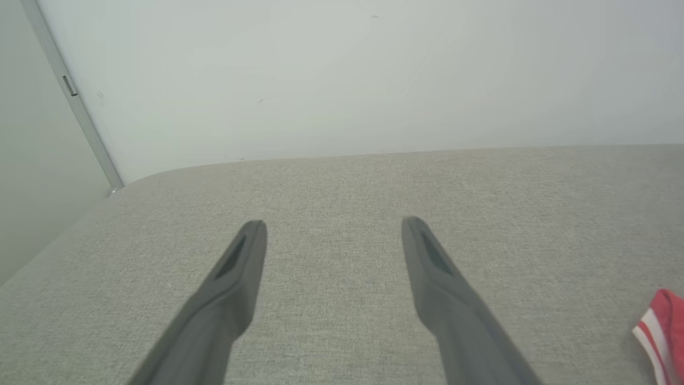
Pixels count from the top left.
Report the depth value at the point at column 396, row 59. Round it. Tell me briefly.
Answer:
About 58 cm from the camera.
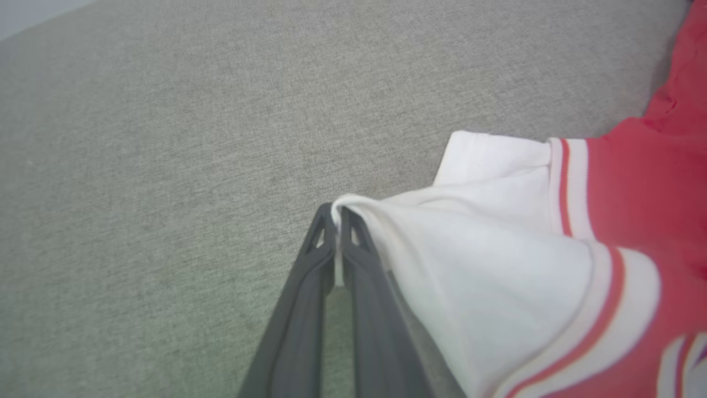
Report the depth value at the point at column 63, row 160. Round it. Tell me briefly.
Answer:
About 16 cm from the camera.
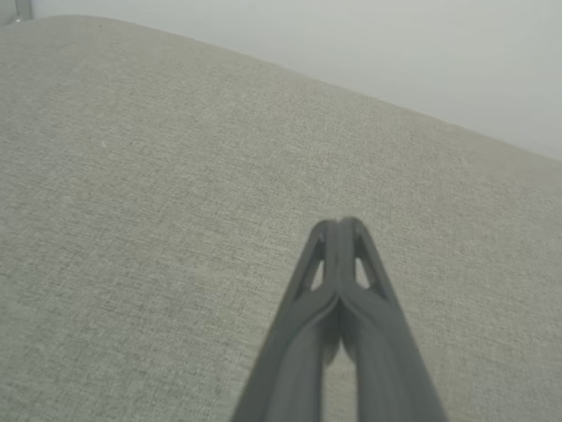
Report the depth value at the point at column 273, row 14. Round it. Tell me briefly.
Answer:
About 64 cm from the camera.
